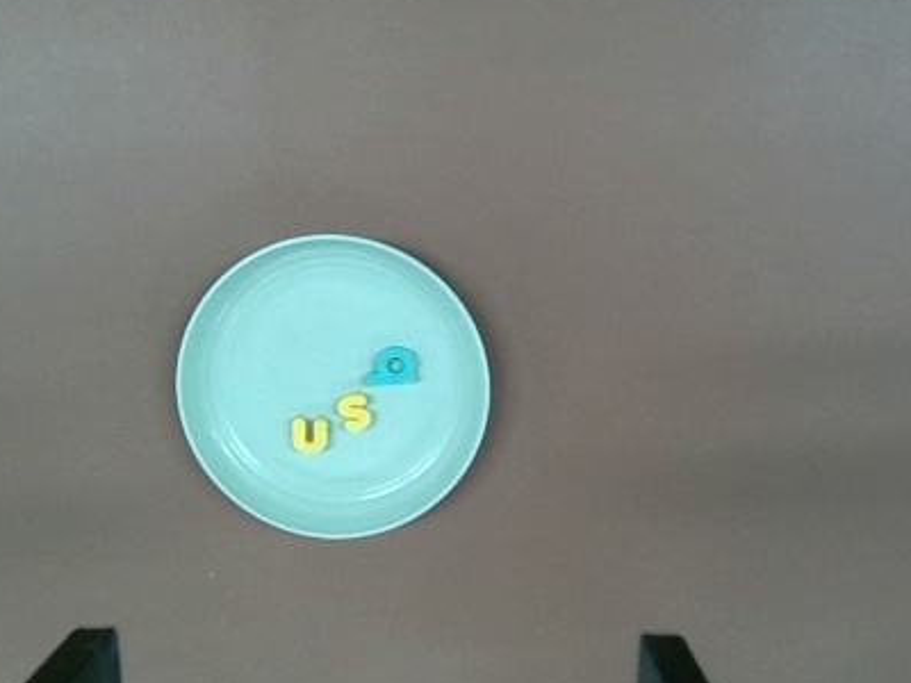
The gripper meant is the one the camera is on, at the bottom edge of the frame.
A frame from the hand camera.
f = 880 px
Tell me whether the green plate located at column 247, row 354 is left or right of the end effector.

Left

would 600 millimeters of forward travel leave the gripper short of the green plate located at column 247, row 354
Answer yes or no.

No

